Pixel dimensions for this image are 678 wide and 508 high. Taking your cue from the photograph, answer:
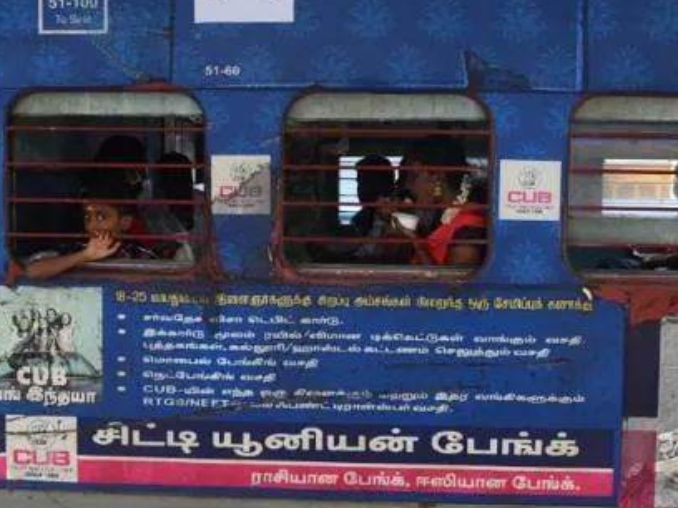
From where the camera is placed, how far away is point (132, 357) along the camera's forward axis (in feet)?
10.3

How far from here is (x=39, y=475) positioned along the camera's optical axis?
3.22 meters

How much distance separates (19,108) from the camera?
3.13 metres

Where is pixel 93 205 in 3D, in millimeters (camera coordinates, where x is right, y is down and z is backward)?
(-843, -169, -3154)

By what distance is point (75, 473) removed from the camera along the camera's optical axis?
10.5ft

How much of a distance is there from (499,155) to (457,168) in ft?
0.47

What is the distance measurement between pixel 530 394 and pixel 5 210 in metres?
1.88

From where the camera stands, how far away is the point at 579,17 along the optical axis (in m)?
2.98

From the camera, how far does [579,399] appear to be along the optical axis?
307 centimetres

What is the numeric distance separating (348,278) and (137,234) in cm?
76

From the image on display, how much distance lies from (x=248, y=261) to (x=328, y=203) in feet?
1.09

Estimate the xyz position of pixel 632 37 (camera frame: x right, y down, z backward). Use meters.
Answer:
(0.95, -0.71, -2.97)

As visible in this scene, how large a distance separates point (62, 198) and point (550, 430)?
1.85 meters

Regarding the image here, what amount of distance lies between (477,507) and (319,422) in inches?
23.9

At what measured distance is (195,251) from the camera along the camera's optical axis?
3.15 meters

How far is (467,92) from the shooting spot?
9.87 feet

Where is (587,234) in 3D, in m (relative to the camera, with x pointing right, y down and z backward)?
(0.83, -0.06, -3.06)

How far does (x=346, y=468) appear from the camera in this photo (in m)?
3.14
